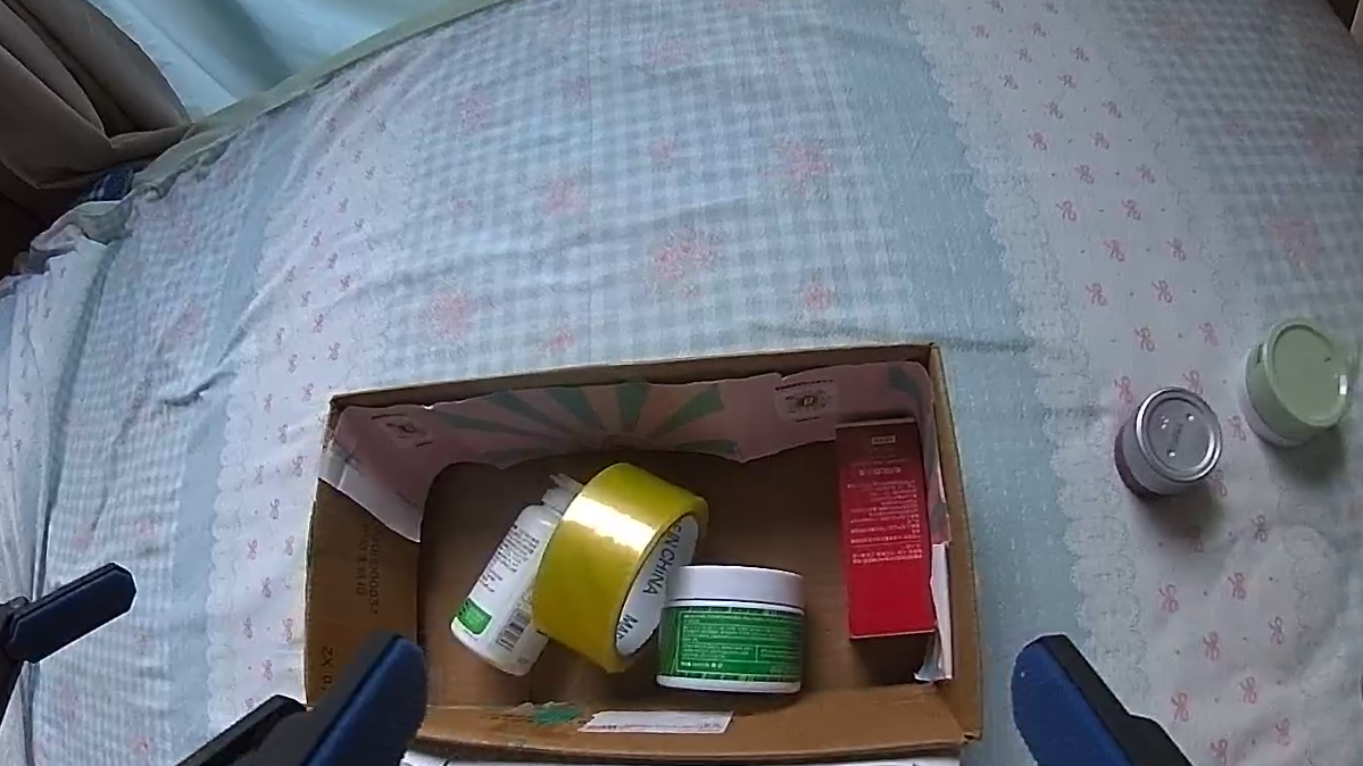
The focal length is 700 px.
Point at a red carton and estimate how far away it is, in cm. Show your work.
Pixel: (884, 536)
Opposite edges: (876, 422), (894, 636)
Apparent size = √((894 - 876)² + (636 - 422)²) = 215 px
Actual size ≈ 10.4 cm
Depth = focal length · actual size / apparent size = 700 · 10.4 / 215 = 33.9 cm
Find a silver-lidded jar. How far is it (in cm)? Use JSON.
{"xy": [1169, 446], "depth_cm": 30.3}
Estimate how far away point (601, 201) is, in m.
0.46
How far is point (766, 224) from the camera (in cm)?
42.8
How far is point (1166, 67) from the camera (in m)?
0.40
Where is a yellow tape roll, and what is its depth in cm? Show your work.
Pixel: (617, 565)
Opposite edges: (569, 649), (657, 476)
Apparent size = √((657 - 569)² + (649 - 476)²) = 194 px
Actual size ≈ 8.9 cm
Depth = focal length · actual size / apparent size = 700 · 8.9 / 194 = 32.1 cm
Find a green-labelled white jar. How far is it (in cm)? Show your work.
Pixel: (731, 627)
Opposite edges: (661, 625), (805, 633)
Apparent size = √((805 - 661)² + (633 - 625)²) = 144 px
Actual size ≈ 6.6 cm
Depth = focal length · actual size / apparent size = 700 · 6.6 / 144 = 32.1 cm
